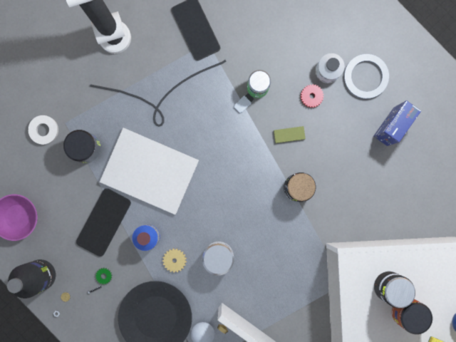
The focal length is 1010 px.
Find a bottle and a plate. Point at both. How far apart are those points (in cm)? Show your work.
Bottle: at (31, 278), depth ≈ 223.5 cm
Plate: at (154, 313), depth ≈ 244.7 cm
Gap across the image ≈ 27.8 cm
Depth gap = 244.7 − 223.5 = 21.2 cm
Total distance = √(gap across the image² + depth gap²) = √(27.8² + 21.2²) = 35.0 cm
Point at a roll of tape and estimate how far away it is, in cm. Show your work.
Position in the image: (35, 127)
Opposite edges: (28, 130), (58, 130)
Size in pixels = 58 − 28 = 30 px
Physical size ≈ 7.0 cm
Distance = focal length × physical size / size in pixels = 1010 × 7.0 / 30 = 235.7 cm
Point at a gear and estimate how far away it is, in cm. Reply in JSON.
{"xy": [107, 276], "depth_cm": 244.7}
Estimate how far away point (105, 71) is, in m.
2.467
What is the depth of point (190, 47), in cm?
246.0
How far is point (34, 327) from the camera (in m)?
3.274
